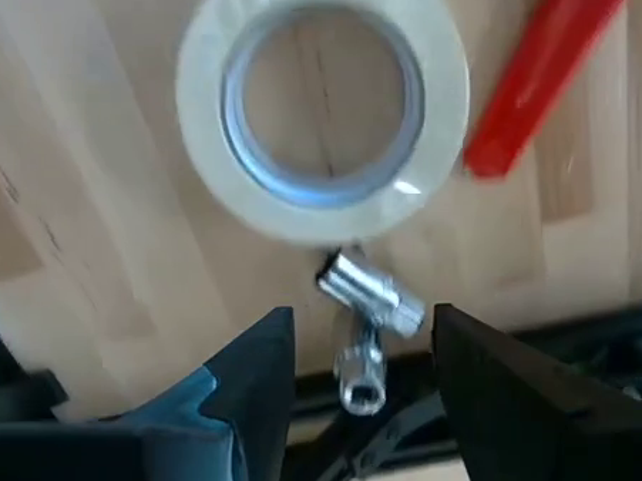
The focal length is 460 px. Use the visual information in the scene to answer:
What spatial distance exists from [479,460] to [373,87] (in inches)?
6.77

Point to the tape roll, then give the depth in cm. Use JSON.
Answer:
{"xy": [322, 110], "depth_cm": 21.8}

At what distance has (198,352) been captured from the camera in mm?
279

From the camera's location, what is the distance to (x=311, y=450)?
0.755ft

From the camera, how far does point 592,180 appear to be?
9.03 inches

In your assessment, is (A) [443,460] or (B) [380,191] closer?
(B) [380,191]

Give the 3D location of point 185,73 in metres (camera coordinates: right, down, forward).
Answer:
(-0.052, -0.064, 0.177)

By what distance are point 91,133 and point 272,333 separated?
18.6cm

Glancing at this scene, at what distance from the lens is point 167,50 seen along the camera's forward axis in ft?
0.69

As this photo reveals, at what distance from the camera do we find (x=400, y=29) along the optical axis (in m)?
0.17

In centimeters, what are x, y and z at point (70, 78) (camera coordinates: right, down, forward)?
(-11.7, -7.5, 21.5)

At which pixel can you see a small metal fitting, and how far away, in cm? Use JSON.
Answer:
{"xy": [366, 302], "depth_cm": 23.7}

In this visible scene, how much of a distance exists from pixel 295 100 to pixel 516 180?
0.12m

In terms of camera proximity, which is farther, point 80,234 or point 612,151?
point 80,234

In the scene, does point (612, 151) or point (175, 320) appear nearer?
point (612, 151)

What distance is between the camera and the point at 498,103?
20.9 centimetres

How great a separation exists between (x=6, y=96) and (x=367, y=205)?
0.18 metres

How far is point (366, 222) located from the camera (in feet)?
0.66

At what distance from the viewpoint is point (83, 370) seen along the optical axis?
0.29 m
